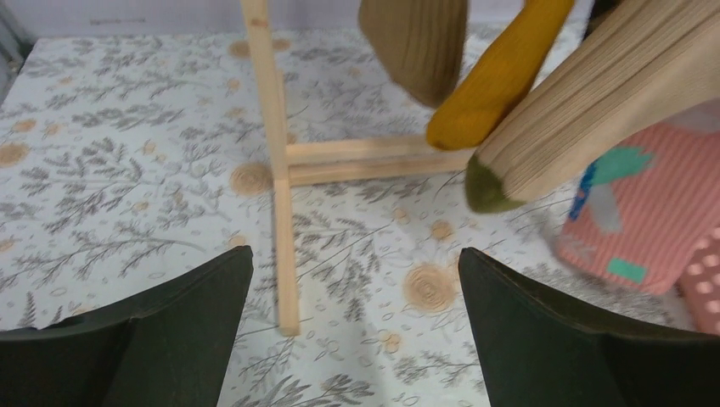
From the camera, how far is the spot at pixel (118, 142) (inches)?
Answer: 13.5 inches.
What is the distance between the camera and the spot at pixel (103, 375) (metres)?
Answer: 0.063 metres.
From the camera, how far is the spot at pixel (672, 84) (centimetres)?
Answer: 15.5 centimetres.
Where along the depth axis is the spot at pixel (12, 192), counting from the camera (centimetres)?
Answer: 30.6 centimetres.
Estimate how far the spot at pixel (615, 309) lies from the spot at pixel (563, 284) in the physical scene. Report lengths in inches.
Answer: 1.6 inches.
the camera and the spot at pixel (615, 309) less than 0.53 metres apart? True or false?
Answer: True.
